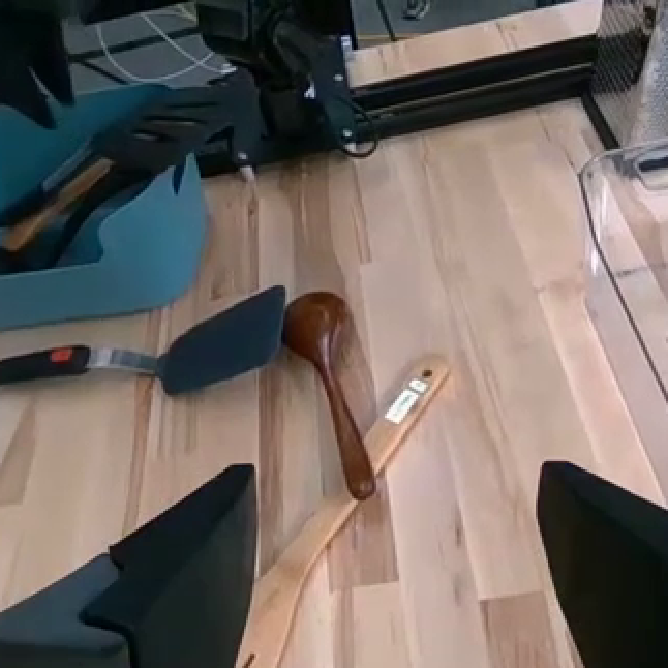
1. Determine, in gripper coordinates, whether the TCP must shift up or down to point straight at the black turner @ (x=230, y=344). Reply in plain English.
In the gripper's own frame, the vertical direction toward the black turner @ (x=230, y=344) is down.
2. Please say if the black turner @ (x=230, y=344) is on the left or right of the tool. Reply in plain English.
Relative to my fingers, the black turner @ (x=230, y=344) is on my left.
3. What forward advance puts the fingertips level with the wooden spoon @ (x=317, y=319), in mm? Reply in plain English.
Along the tool axis, the wooden spoon @ (x=317, y=319) sits beyond the tool tip by 413 mm.
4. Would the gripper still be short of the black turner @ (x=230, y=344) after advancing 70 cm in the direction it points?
no
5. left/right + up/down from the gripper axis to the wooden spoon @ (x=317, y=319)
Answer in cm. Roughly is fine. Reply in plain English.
To center the wooden spoon @ (x=317, y=319) on the tool axis, the gripper moves 3 cm to the left and 9 cm down.
